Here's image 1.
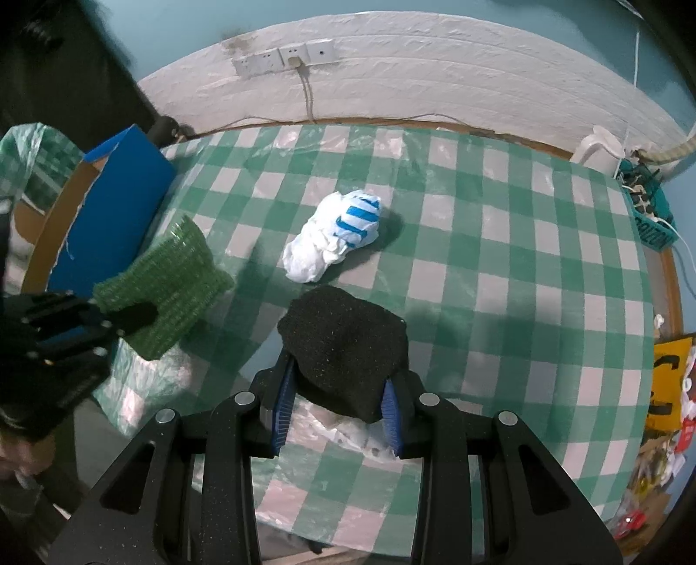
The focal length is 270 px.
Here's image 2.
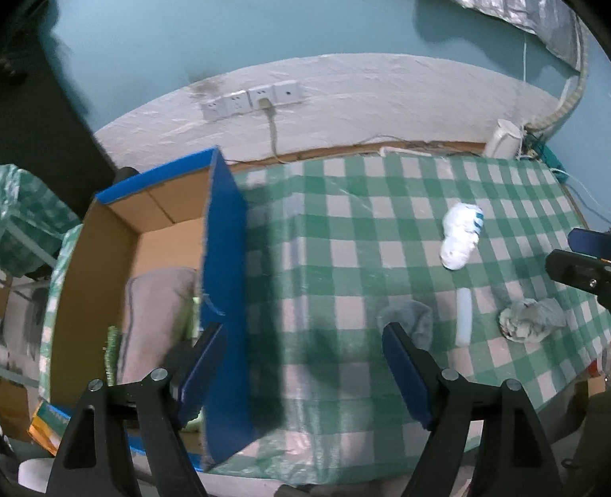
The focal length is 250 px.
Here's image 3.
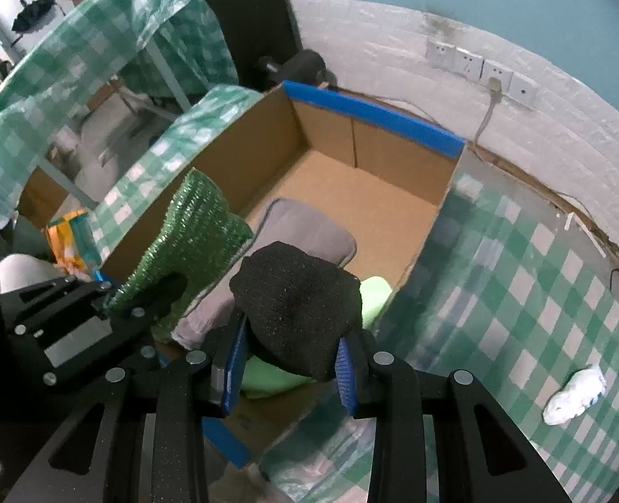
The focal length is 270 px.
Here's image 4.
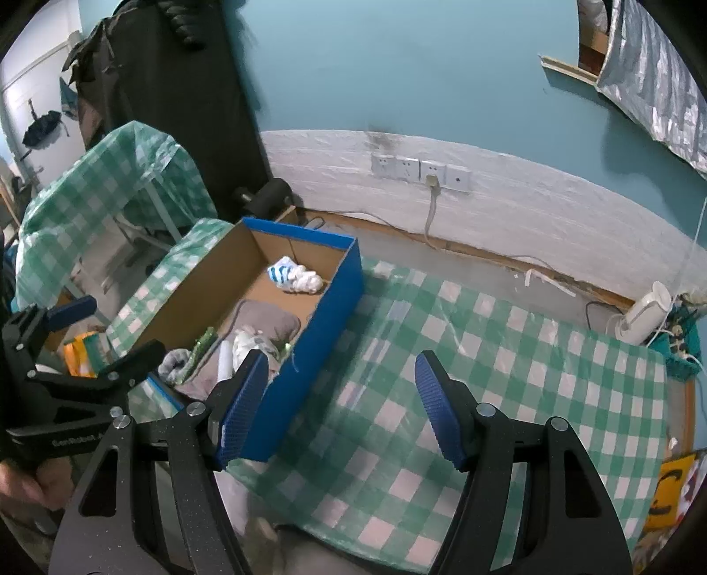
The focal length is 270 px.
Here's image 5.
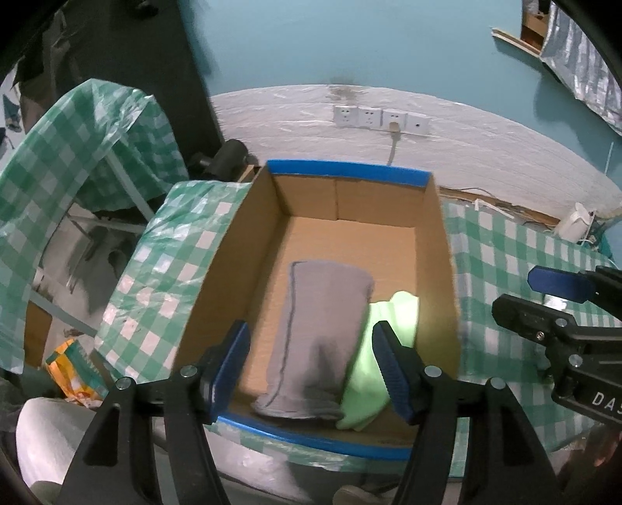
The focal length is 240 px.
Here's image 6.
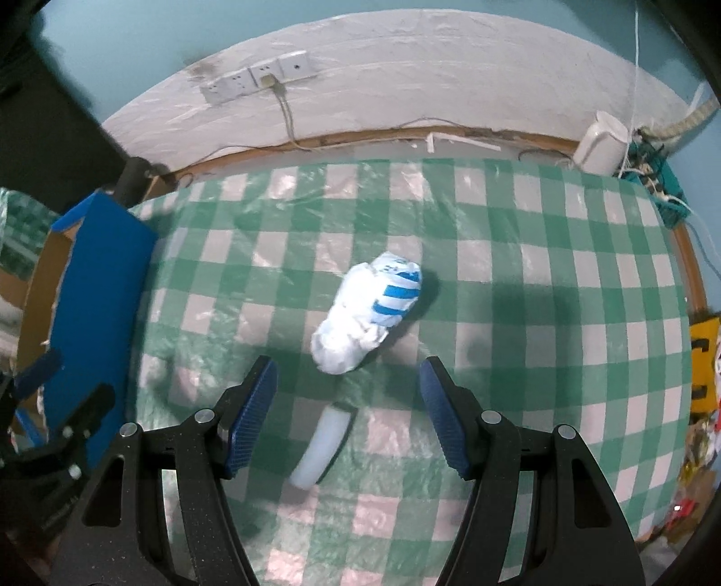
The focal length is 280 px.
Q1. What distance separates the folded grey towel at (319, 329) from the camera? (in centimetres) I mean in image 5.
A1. Roughly 23.6 cm.

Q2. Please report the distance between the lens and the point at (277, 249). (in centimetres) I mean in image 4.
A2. Roughly 47.3 cm.

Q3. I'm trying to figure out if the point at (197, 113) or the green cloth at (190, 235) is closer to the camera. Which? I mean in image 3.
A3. The green cloth at (190, 235).

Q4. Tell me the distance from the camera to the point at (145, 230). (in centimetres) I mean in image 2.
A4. Roughly 34.8 cm.

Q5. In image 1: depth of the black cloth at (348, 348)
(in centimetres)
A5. Roughly 10.0 cm.

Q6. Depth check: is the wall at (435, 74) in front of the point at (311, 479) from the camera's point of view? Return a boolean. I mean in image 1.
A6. False

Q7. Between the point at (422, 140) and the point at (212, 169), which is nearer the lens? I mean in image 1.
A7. The point at (422, 140).

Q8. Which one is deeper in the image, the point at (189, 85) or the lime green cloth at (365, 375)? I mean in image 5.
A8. The point at (189, 85).

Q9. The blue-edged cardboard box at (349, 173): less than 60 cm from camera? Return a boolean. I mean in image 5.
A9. True

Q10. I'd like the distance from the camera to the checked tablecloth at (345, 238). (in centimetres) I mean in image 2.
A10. Roughly 28.9 cm.

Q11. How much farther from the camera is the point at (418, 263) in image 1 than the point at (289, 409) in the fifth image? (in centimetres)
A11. 4.3 cm.

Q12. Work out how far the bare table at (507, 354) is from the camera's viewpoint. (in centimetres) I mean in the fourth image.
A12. Roughly 33.4 cm.

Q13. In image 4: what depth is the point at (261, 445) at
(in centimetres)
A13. Roughly 26.1 cm.

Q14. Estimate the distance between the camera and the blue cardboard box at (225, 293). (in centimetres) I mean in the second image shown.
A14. Roughly 20.7 cm.

